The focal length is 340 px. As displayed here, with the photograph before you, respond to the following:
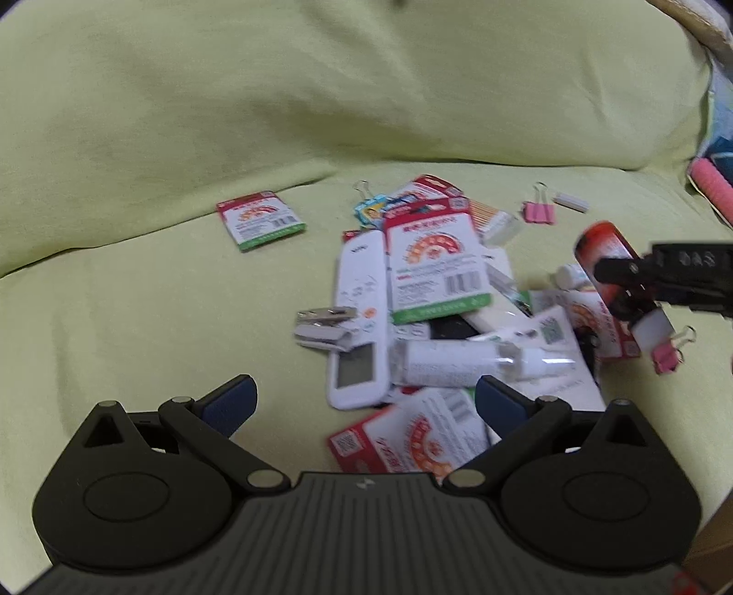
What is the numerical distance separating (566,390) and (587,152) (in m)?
0.51

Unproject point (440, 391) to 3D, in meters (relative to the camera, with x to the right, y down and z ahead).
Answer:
(0.045, 0.054, 0.221)

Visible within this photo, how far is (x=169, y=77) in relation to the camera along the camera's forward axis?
0.28 meters

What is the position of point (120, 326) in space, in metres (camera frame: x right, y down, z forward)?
(-0.238, 0.017, 0.270)

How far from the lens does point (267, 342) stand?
0.26m

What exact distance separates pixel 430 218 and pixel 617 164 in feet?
1.81

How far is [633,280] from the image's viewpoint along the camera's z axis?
0.18m

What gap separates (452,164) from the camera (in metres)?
0.47

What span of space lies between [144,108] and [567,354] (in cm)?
48.3

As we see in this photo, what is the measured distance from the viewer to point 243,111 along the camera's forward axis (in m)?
0.34

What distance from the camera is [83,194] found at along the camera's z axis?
0.31 meters

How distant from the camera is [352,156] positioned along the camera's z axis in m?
0.44

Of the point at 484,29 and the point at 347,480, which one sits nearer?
the point at 347,480

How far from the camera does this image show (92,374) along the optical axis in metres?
0.23

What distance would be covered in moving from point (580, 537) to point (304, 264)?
310mm

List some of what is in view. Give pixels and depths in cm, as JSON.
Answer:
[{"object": "red-and-white box", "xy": [412, 440], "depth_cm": 20.1}, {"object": "white remote", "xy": [360, 321], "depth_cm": 24.9}]

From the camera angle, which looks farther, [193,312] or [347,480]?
[193,312]

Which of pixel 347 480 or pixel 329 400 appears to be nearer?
pixel 347 480
